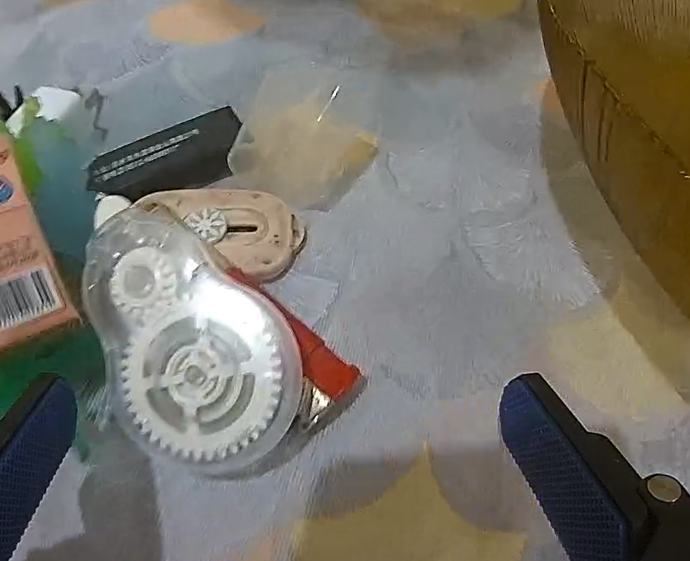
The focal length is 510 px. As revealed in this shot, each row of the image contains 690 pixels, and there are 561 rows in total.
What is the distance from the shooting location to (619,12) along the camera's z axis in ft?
0.651

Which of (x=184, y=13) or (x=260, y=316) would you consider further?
(x=184, y=13)

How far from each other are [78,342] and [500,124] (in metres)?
0.175

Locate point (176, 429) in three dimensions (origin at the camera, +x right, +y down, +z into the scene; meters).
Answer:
(-0.039, 0.037, 0.113)

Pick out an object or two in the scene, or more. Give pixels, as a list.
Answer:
- clear correction-tape dispenser (189, 349)

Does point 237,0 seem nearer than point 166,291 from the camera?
No

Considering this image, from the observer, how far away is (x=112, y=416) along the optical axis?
0.404ft

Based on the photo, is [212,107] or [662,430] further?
[212,107]

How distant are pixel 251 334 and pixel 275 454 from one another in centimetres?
3.4

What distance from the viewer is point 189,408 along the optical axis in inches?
4.52

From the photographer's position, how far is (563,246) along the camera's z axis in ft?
0.548

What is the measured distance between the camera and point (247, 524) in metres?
0.115

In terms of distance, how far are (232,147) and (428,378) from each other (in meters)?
0.101

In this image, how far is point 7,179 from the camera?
106mm

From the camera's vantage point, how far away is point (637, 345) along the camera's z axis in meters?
0.148

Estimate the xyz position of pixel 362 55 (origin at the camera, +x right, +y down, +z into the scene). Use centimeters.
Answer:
(0.9, -9.6, 20.4)

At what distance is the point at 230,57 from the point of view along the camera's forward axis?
195mm

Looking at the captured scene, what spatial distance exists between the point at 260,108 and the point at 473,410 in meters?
0.131
